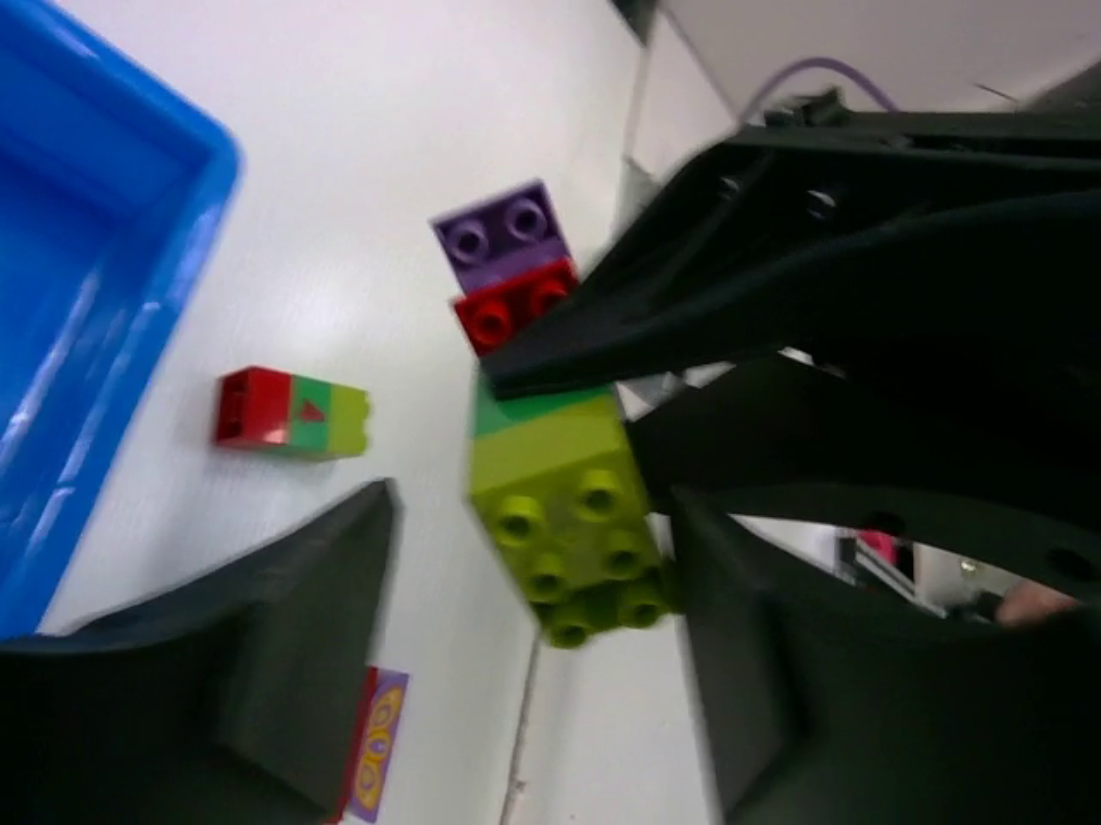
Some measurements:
### the yellow-green lego located at (559, 502) how wide
[mm] Format: JSON
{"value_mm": 30}

### Of the yellow-green lego located at (559, 502) and the red lego located at (499, 310), which one is farther from the camera? Format: JSON
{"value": "red lego"}

### Longest side of the yellow-green lego located at (559, 502) — how long? [mm] Format: JSON
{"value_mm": 51}

### How far does the camera sit from the green brick located at (312, 396)? [mm] Format: JSON
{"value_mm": 297}

### From this photo, how wide is the purple lego located at (506, 236)? [mm] Format: JSON
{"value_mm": 21}

### please estimate depth for the purple lego located at (506, 236)
[mm] Format: JSON
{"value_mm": 174}

